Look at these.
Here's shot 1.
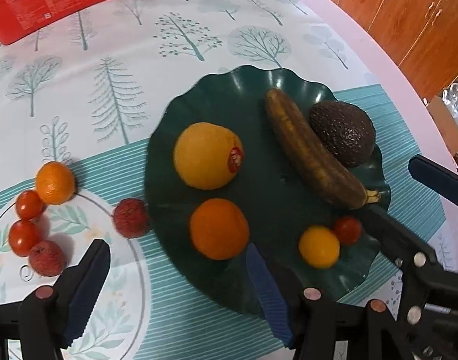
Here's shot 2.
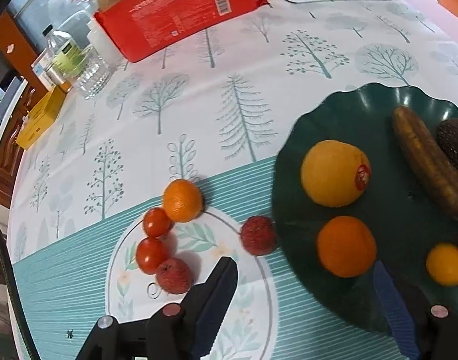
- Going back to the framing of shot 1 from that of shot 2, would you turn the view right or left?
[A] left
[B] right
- B
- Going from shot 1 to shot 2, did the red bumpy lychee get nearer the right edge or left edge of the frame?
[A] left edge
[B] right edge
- B
